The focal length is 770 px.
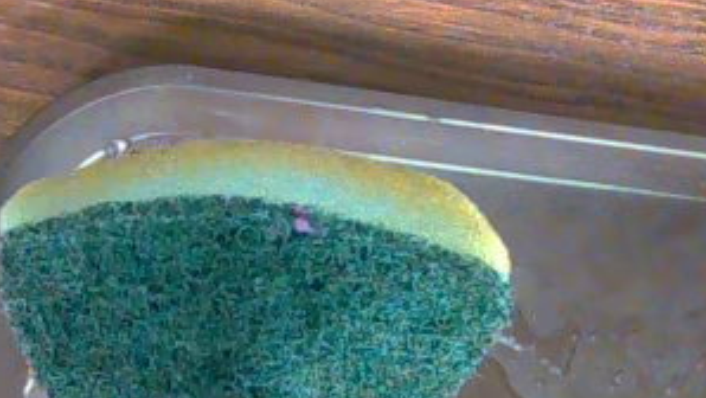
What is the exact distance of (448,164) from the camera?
7.75 inches

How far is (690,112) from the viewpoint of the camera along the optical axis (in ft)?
0.700

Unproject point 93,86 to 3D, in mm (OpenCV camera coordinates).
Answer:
(-56, -24, 163)

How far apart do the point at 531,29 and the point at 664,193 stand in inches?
2.21

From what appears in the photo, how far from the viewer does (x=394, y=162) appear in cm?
19.3

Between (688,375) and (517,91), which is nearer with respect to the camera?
(517,91)

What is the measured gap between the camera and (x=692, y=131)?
0.702 ft

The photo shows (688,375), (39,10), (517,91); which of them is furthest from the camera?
(688,375)

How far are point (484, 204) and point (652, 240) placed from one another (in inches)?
1.92

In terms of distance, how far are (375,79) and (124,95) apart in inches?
2.43

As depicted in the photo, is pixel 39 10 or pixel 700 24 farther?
pixel 700 24

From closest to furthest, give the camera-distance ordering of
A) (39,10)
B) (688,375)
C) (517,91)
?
(39,10) < (517,91) < (688,375)

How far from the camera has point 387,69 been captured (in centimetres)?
19.3

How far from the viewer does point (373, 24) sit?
0.191 meters

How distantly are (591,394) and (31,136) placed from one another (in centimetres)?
16.1

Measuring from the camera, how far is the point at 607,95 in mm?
208

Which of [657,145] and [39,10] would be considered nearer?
[39,10]

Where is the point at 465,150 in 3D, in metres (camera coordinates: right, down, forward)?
(0.027, -0.011, 0.195)

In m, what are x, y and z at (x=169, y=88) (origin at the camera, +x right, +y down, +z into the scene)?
(-0.040, -0.024, 0.166)

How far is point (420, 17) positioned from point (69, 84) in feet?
0.280

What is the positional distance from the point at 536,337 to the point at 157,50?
0.123m

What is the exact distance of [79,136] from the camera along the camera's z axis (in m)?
0.169

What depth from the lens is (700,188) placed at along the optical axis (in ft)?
0.705
